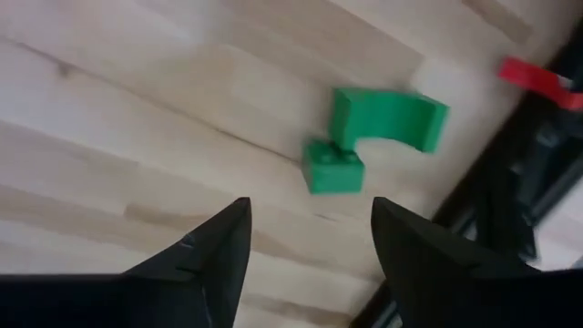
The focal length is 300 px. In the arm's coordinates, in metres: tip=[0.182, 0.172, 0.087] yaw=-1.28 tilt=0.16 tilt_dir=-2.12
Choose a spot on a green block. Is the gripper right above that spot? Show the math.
Green block: at (332, 167)
Spot straight below the gripper: (290, 120)
Offset right in the image ≈ 0.022 m
Offset up in the image ≈ -0.019 m
Image right, in the arm's axes = (cos(yaw), sin(yaw)) = (cos(-1.28), sin(-1.28)) = (0.287, -0.958)
Image up, in the arm's axes = (-sin(yaw), cos(yaw)) = (0.958, 0.287)
Move = offset right × image right + offset up × image up = 0.022 × (0.287, -0.958) + (-0.019) × (0.958, 0.287) = (-0.012, -0.027) m
New position = tip + move = (0.182, 0.172) + (-0.012, -0.027) = (0.170, 0.145) m
Distance to move = √((-0.012)² + (-0.027)²) = 0.030 m
Lined up (within 0.02 m)? 0.030 ≥ 0.02, so no
